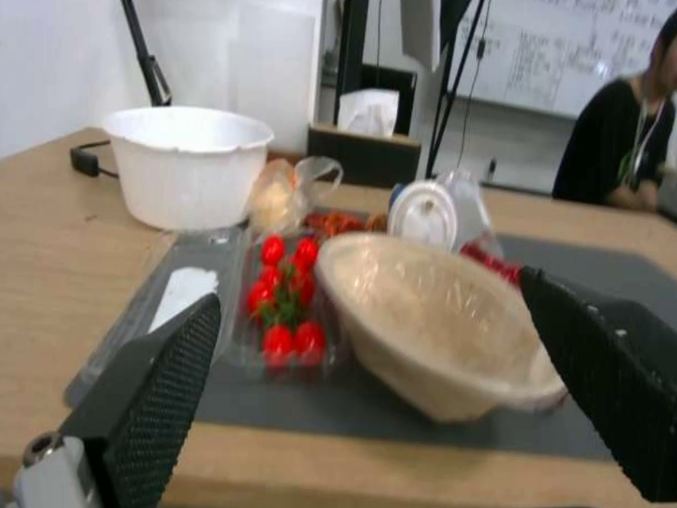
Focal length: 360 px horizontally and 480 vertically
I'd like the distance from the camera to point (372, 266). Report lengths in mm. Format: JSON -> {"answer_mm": 347}
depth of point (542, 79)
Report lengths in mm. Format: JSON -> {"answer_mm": 2433}
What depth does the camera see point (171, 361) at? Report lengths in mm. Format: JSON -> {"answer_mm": 86}
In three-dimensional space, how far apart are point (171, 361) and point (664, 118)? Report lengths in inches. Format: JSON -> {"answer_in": 89.7}
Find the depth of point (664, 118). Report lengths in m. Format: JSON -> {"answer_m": 1.670}
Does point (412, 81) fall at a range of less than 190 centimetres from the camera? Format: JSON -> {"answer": false}
